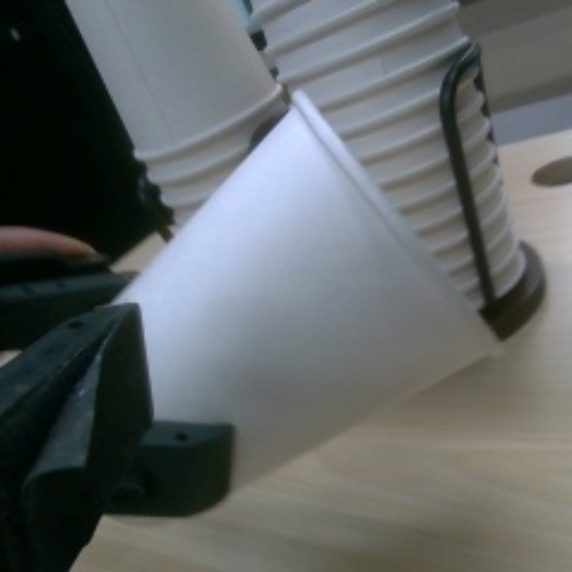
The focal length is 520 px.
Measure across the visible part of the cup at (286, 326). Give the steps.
Physical size ≈ 6.7 cm
Edges: (197, 213), (360, 419)
Size in the image = √((360 − 197)² + (419 − 213)²) = 263 px
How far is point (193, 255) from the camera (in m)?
0.130
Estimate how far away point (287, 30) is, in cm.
20.9
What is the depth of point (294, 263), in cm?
11.4
